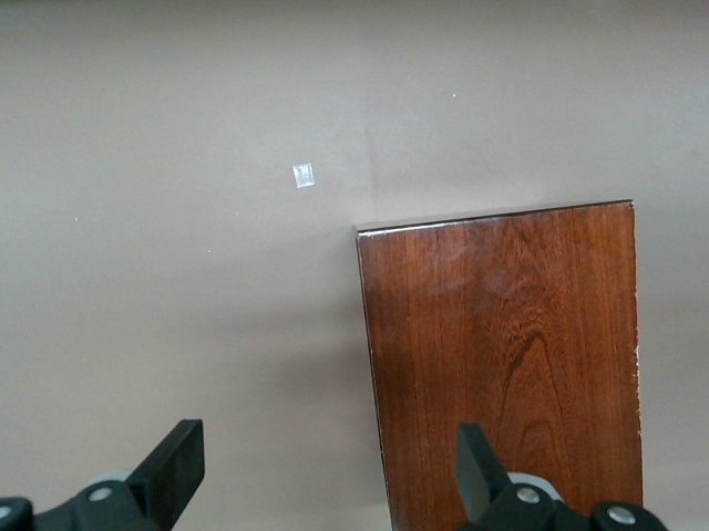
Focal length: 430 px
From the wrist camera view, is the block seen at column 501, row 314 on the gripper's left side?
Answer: no
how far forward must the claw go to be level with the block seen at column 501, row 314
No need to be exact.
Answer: Roughly 9 inches ahead of the tips.
